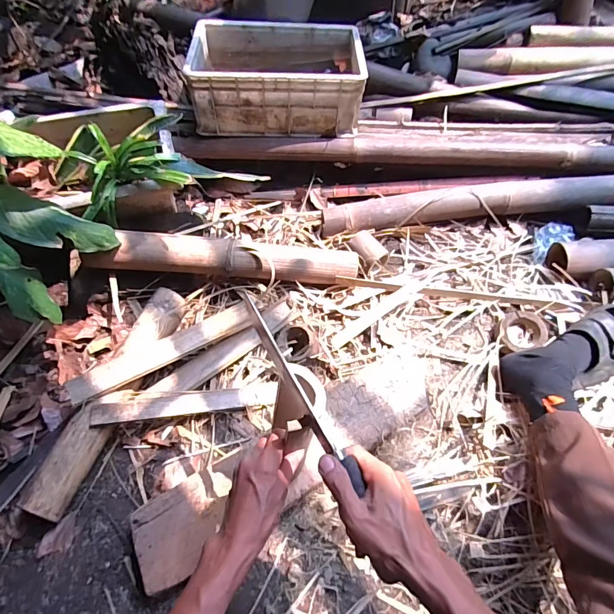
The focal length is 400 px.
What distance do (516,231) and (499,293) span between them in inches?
8.33

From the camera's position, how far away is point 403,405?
0.687m

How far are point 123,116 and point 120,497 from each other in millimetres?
778

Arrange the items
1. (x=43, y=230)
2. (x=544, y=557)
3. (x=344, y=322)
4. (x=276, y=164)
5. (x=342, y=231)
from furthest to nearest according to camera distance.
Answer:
1. (x=276, y=164)
2. (x=342, y=231)
3. (x=344, y=322)
4. (x=43, y=230)
5. (x=544, y=557)

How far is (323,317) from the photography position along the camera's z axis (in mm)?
851

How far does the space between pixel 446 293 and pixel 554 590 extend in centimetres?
52.8

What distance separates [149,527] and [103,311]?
45.9 centimetres

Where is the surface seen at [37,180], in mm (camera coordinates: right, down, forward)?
(-571, -268, 843)

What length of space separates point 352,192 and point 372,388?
1.794 ft

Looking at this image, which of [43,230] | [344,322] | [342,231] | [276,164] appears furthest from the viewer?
[276,164]

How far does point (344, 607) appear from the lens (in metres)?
0.588

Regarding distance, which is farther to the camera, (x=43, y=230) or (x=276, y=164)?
(x=276, y=164)

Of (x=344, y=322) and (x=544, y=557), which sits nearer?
(x=544, y=557)

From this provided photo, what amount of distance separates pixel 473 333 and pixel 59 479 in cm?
79.7

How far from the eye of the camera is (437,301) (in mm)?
853

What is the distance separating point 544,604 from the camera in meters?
0.584

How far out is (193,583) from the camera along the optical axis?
15.24 inches

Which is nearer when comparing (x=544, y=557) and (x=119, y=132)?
(x=544, y=557)

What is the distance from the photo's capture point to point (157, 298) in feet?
2.684

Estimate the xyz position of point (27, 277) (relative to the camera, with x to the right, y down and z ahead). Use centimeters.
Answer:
(-49.7, -5.3, 70.9)

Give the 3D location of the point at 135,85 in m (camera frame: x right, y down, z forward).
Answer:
(-0.478, -0.618, 1.111)

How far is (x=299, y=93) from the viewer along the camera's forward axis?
2.964 feet

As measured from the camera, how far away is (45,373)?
0.849m
